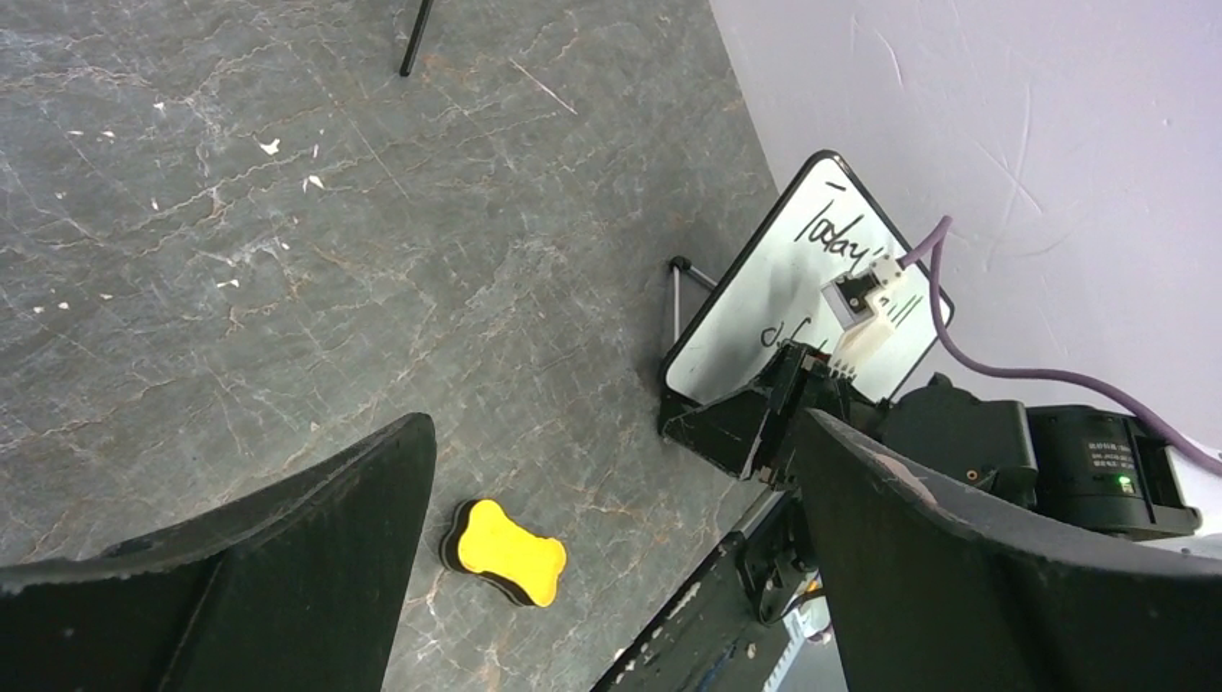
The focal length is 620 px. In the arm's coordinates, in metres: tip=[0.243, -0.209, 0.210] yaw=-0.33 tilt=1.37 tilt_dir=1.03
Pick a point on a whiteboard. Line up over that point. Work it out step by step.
Whiteboard: at (816, 241)
Going straight down, the gripper lands at: (294, 513)
Offset right in the image ≈ 0.289 m
Offset up in the image ≈ 0.212 m
Image right, in the arm's axes = (cos(yaw), sin(yaw)) = (cos(-0.33), sin(-0.33)) = (0.946, -0.324)
Image up, in the arm's axes = (-sin(yaw), cos(yaw)) = (0.324, 0.946)
Move = offset right * image right + offset up * image up = 0.289 * (0.946, -0.324) + 0.212 * (0.324, 0.946) = (0.342, 0.107) m
New position = tip + move = (0.243, -0.209) + (0.342, 0.107) = (0.585, -0.102) m
Length of the move = sqrt(0.342^2 + 0.107^2) = 0.358 m
Lined up to begin with (within 0.02 m)? 0.358 >= 0.02, so no
